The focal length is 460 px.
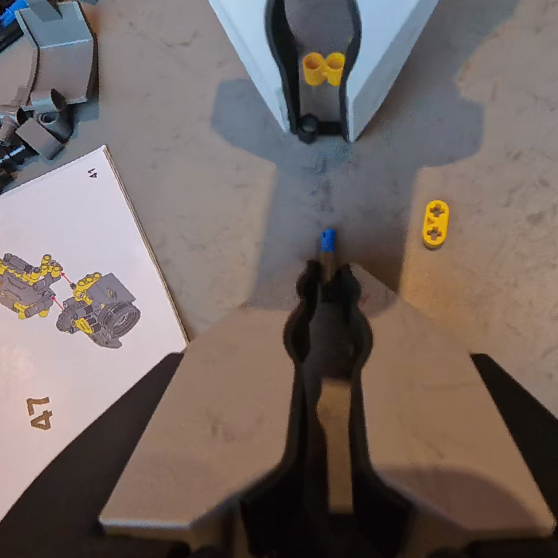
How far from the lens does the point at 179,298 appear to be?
16.2 cm

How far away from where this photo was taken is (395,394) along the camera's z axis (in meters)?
0.082

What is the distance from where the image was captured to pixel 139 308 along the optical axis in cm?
16.2

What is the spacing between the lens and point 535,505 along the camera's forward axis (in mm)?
60

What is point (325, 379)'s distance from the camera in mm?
146

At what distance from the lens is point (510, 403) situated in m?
0.078

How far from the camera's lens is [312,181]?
0.542 ft

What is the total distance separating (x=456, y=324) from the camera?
0.143m

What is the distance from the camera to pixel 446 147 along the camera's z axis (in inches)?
6.30

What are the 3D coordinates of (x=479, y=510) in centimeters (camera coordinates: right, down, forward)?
(2.9, 3.3, 6.1)
